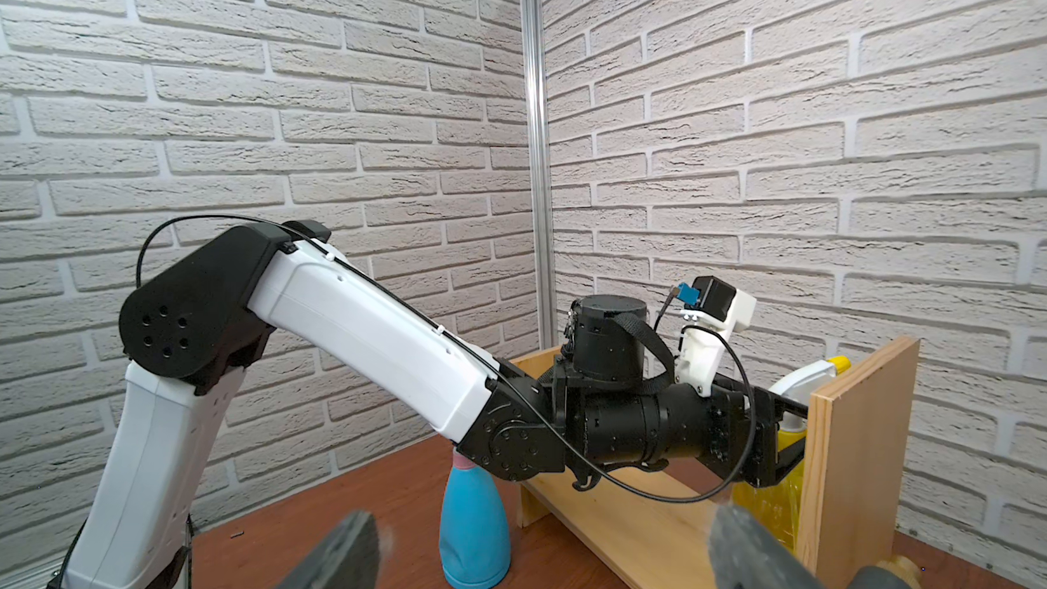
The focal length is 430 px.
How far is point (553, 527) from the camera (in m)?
0.587
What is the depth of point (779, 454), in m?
0.346
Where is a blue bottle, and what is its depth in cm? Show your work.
Pixel: (474, 530)
Opposite edges: (440, 522), (507, 522)
Size in pixels = 507 - 440 = 67 px
Physical size ≈ 7.7 cm
Depth = focal length × physical size / size in pixels = 430 × 7.7 / 67 = 49.4 cm
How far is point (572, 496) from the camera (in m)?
0.533
